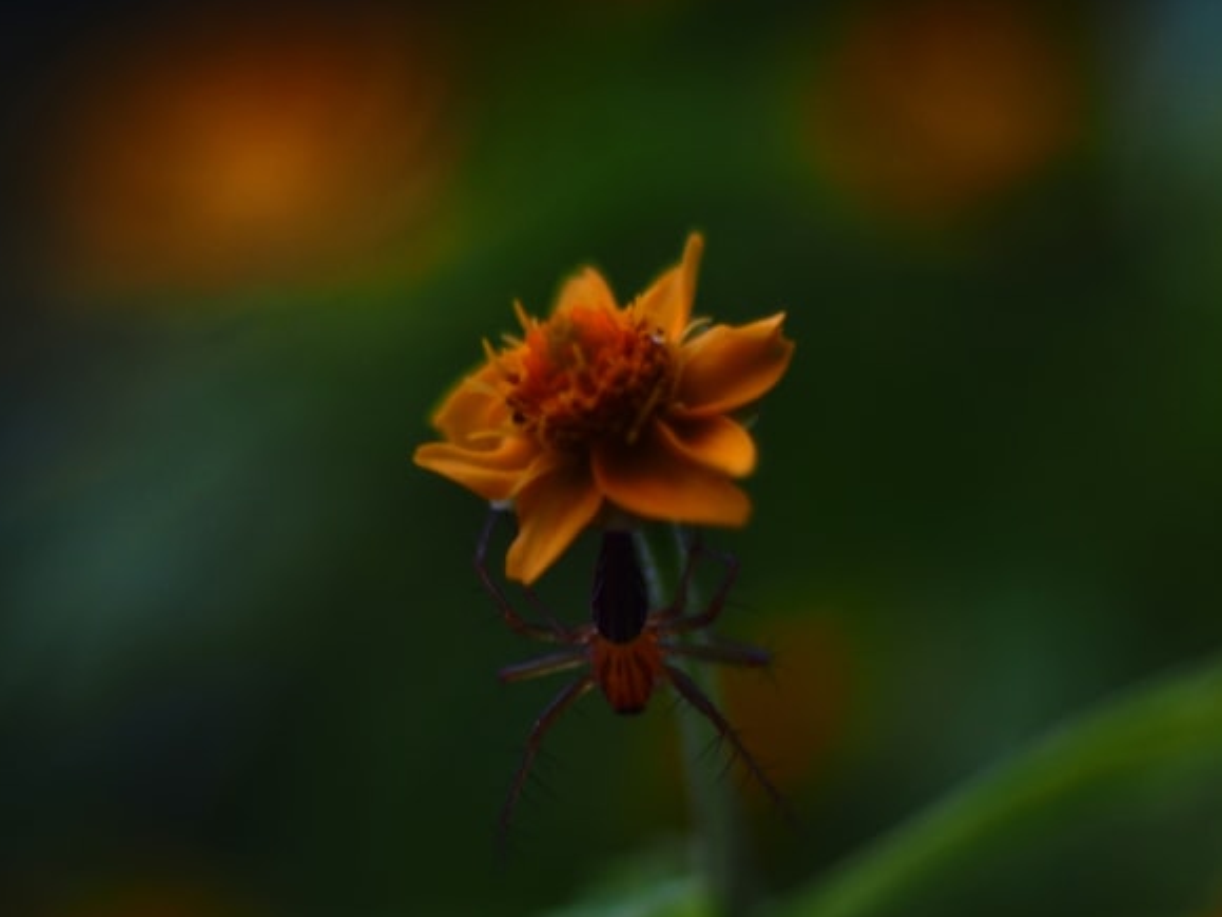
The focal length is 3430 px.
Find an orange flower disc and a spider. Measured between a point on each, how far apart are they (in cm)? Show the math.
Orange flower disc: pixel (609, 414), depth: about 21.1 cm
Spider: pixel (626, 648), depth: about 20.9 cm
Gap across the image: about 1.4 cm
Depth gap = 21.1 - 20.9 = 0.2 cm
Total distance = sqrt(gap across the image^2 + depth gap^2) = sqrt(1.4^2 + 0.2^2) = 1.4 cm
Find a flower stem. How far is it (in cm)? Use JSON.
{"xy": [706, 776], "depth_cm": 22.9}
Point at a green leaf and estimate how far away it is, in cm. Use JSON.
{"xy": [1218, 728], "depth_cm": 23.2}
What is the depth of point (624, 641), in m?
0.21
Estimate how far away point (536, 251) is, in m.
0.35
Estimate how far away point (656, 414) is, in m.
0.21
